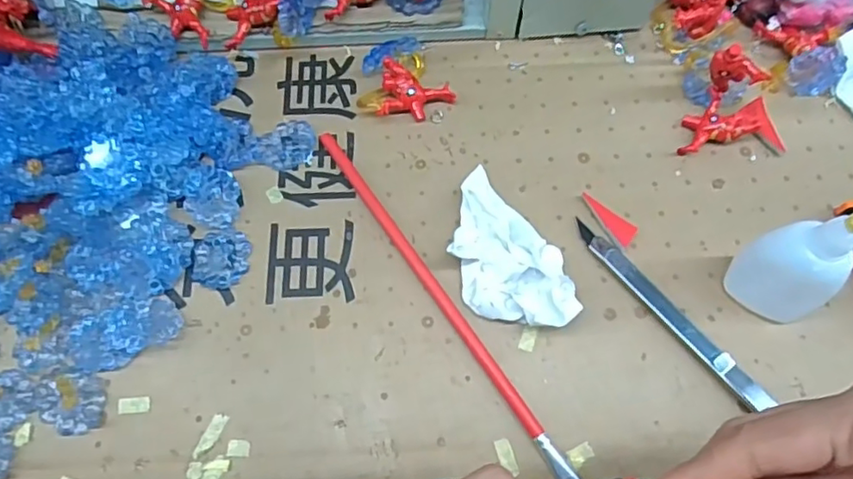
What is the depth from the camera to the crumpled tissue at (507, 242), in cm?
32.7
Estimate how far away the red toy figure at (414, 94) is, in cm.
38.1
